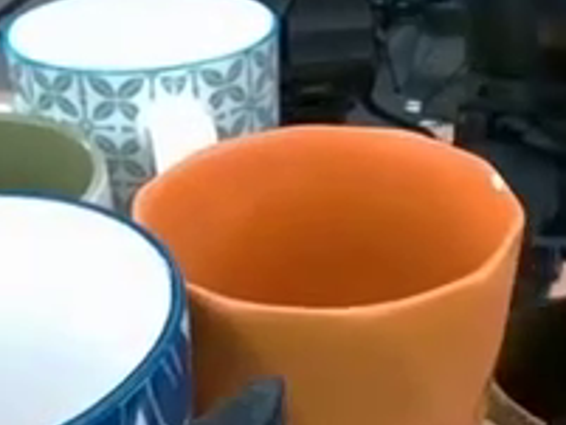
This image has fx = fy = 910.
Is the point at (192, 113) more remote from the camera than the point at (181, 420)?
Yes

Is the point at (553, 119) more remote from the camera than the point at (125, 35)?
Yes

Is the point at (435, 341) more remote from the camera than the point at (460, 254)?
No

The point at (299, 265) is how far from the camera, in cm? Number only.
24.3

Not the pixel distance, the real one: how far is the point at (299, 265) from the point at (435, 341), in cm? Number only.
6.7

